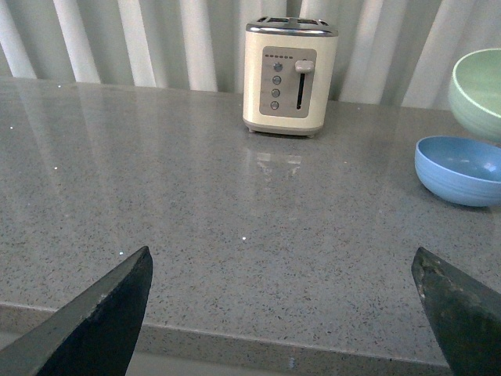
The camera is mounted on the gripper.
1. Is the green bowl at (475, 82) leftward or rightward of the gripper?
right
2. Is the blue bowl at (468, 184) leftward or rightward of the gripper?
right
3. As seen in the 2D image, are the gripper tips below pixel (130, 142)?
Yes.
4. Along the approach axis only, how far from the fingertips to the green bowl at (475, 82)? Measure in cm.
Still 32.9 cm.
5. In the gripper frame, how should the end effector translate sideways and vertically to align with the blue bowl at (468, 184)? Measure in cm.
Go 24.2 cm to the right and 10.0 cm down.
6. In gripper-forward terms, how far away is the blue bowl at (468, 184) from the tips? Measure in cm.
23.4 cm in the pointing direction.
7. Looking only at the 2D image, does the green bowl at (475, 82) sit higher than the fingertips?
Yes.
